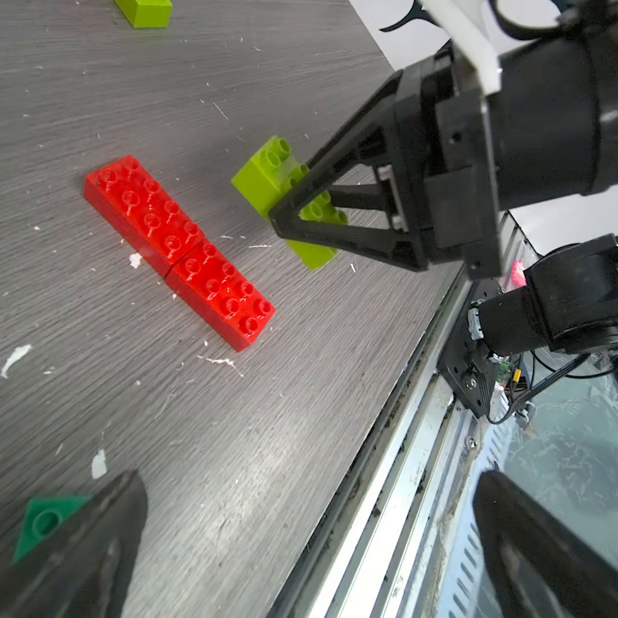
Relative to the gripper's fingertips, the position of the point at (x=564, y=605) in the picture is lower.
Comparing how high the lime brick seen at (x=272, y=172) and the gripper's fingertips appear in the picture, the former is higher.
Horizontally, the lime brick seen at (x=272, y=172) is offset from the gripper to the left.
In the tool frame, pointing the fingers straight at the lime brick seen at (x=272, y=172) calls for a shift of 1.6 cm to the left and 6.2 cm up.
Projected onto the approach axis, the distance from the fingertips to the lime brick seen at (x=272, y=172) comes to 12.0 cm.
